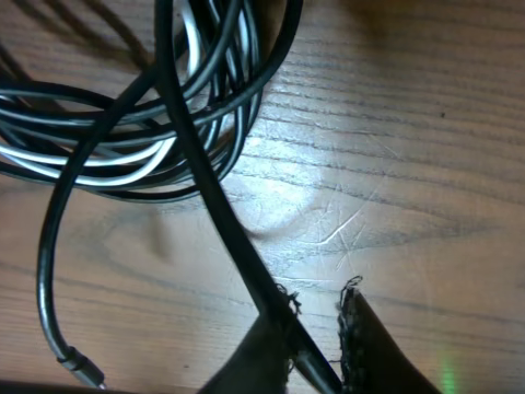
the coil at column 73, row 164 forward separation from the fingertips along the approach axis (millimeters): 47
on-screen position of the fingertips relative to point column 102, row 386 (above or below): above
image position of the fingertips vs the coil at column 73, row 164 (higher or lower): lower
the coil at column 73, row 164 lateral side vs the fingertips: left
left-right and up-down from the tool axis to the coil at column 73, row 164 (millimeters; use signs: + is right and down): [-85, -29]
